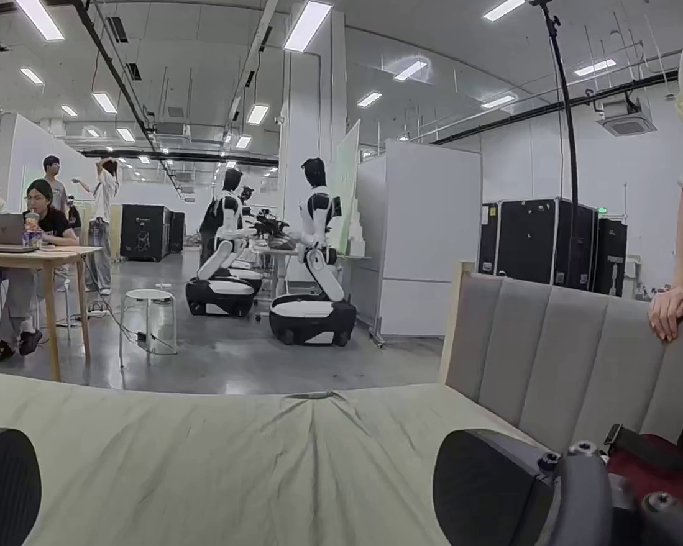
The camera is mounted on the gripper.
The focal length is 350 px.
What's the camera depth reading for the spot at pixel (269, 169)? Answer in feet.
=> Roughly 27 feet.
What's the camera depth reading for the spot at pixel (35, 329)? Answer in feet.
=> Roughly 5 feet.
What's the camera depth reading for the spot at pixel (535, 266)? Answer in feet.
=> Roughly 12 feet.
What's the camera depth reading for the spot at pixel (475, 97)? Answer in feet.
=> Roughly 25 feet.
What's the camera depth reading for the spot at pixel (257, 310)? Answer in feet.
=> Roughly 12 feet.
